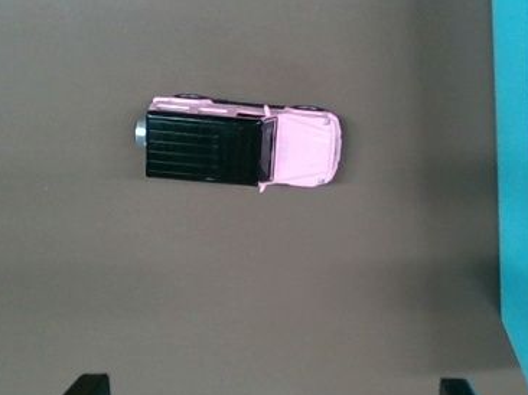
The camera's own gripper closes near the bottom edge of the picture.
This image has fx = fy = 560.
Operator: How far apart are the jaw tips and the jeep at (243, 143), in centimeters? Reply in plain English.
Robot: From the fingertips, the distance to the jeep at (243, 143) comes to 18.4 cm.
